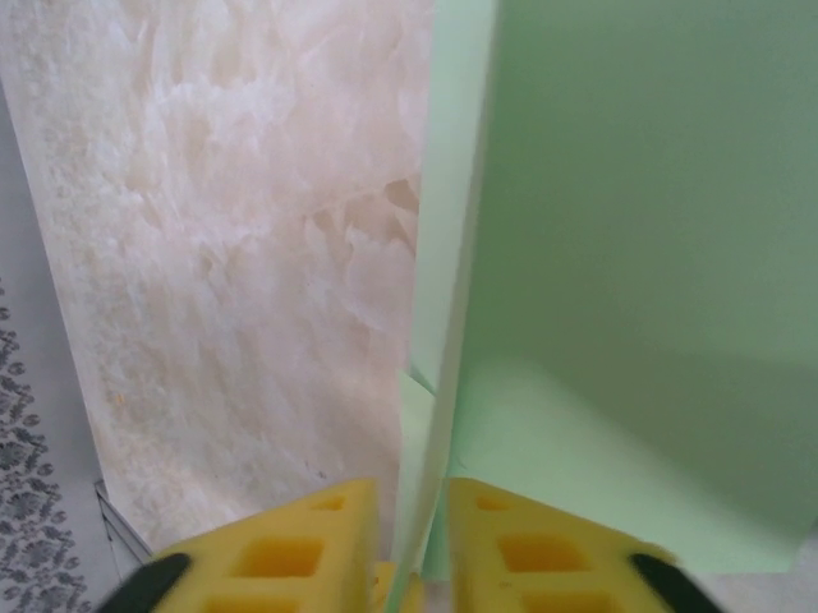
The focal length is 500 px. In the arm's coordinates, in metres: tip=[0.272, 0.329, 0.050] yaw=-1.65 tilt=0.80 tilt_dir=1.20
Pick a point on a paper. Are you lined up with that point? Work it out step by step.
Paper: at (639, 282)
Going straight down, the gripper lands at: (529, 429)
Offset right in the picture ≈ 0.023 m
Offset up in the picture ≈ 0.039 m
Picture right, in the arm's axes = (cos(yaw), sin(yaw)) = (cos(-1.65), sin(-1.65)) = (-0.079, -0.997)
Picture up, in the arm's axes = (-sin(yaw), cos(yaw)) = (0.997, -0.079)
Move = offset right * picture right + offset up * picture up = 0.023 * (-0.079, -0.997) + 0.039 * (0.997, -0.079) = (0.037, -0.026) m
Target = tip + move = (0.272, 0.329) + (0.037, -0.026) = (0.309, 0.303) m
Length of the move = sqrt(0.037^2 + (-0.026)^2) = 0.045 m
Lined up (within 0.02 m)? 0.045 >= 0.02, so no
